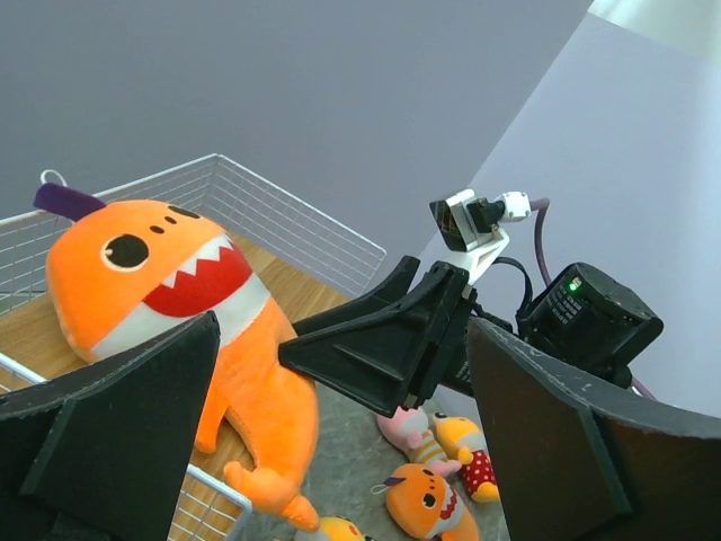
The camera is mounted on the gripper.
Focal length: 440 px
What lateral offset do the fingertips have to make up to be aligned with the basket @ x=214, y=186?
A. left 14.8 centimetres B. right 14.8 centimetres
A. left 14.8 centimetres
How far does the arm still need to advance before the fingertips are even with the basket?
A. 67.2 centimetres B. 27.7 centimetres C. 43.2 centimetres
B. 27.7 centimetres
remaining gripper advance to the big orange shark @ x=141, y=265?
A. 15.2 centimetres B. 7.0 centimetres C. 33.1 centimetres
B. 7.0 centimetres
